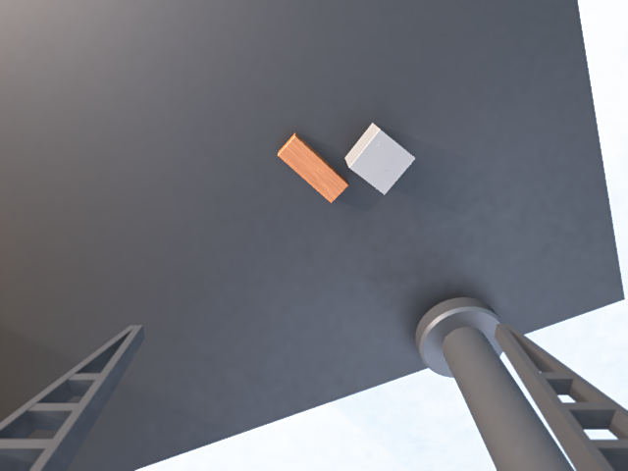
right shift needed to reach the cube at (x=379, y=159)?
Yes.
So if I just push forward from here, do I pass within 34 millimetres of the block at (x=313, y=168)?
Yes.
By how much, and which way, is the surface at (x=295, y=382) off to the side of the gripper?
24 millimetres left.
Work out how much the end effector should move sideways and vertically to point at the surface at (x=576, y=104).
220 millimetres right, then 35 millimetres up.
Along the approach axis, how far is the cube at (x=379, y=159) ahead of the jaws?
225 millimetres.
